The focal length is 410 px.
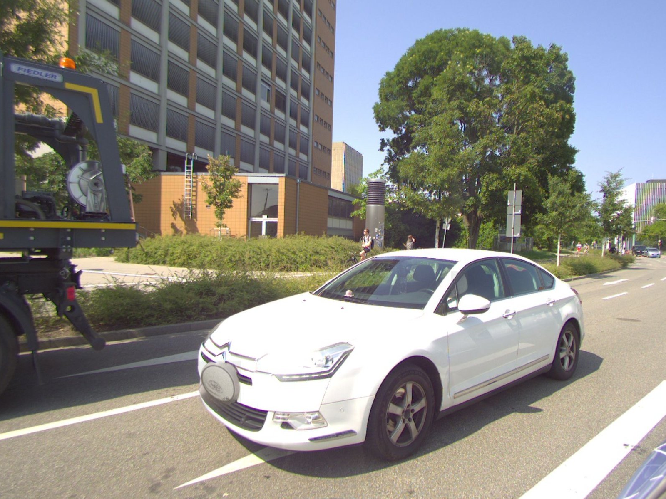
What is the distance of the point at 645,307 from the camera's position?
34.4ft

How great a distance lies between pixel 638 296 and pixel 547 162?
2453 cm

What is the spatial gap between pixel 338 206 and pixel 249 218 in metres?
9.22

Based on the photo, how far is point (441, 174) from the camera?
12.5 m

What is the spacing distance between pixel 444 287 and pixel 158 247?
59.4 feet

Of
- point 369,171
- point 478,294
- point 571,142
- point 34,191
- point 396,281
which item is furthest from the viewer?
point 571,142

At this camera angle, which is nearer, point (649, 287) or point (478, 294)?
point (478, 294)

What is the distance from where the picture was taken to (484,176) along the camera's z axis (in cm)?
3226

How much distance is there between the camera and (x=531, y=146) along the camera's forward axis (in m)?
30.0

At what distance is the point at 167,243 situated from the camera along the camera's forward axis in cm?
1893

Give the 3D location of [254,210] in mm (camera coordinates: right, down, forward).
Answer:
(-5111, -2459, 26804)

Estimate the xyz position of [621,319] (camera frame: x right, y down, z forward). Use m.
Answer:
(6.03, 1.40, 8.61)

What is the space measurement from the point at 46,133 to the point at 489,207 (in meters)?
30.6

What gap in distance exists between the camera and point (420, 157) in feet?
43.2

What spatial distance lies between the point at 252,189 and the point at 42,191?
21.1 metres

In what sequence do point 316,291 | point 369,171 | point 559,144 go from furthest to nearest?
point 559,144
point 369,171
point 316,291

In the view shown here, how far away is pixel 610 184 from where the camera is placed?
29568mm

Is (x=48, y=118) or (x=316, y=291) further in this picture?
(x=48, y=118)

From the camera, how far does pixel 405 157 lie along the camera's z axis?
13137 millimetres

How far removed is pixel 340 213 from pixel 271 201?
266 inches

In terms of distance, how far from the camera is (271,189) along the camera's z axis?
2902 cm

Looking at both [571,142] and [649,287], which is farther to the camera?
[571,142]

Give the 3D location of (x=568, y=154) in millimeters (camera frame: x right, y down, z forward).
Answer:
(17477, -6792, 30462)
